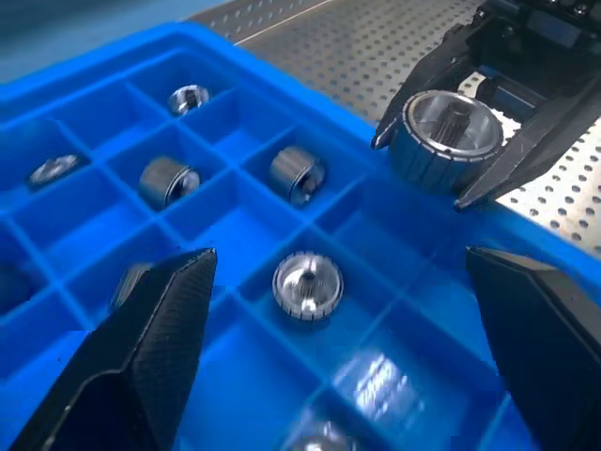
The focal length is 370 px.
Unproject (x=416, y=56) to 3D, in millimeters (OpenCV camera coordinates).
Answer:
(121, -179, 383)

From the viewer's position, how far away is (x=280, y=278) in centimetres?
18.5

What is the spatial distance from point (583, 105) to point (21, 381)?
10.24 inches

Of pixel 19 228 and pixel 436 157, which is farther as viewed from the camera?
pixel 19 228

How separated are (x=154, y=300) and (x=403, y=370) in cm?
14.2

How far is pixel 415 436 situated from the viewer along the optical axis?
16.1 centimetres

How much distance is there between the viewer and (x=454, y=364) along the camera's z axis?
17.0cm

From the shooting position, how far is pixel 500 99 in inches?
6.66

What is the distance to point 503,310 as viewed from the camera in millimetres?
82

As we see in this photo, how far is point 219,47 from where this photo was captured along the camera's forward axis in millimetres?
252

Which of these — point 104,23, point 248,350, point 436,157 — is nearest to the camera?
point 436,157

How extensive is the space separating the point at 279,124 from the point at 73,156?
130 mm

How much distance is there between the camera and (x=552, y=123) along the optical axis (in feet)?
0.442

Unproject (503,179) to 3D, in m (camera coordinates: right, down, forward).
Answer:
(0.072, -0.017, 0.130)

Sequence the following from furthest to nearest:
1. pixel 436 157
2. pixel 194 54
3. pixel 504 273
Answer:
pixel 194 54 > pixel 436 157 > pixel 504 273

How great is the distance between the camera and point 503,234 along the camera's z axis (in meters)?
0.174

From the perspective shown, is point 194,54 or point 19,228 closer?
point 19,228

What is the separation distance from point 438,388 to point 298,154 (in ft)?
0.474

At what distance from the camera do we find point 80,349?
6.2 centimetres

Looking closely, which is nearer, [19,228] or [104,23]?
[19,228]

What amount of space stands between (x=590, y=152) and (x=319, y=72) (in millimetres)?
248

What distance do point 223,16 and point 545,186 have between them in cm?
33.6

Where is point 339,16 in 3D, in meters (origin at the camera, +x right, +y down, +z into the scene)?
(0.045, -0.248, 0.429)
